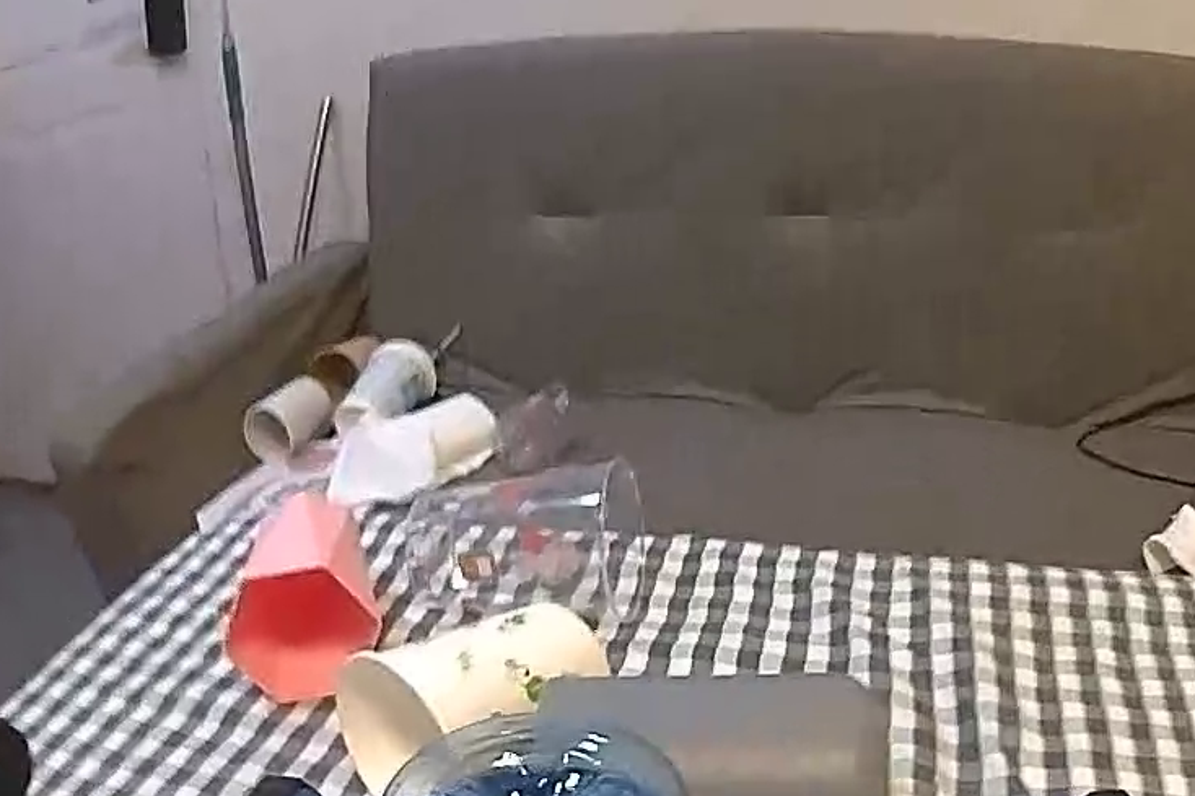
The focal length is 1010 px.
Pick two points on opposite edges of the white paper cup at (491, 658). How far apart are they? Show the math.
Physical size ≈ 9.6 cm
Edge pixels: (343, 736), (576, 615)
Size in pixels = √((576 - 343)² + (736 - 615)²) = 263 px
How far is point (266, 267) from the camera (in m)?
1.356
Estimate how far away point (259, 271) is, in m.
1.355
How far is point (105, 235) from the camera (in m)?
1.503
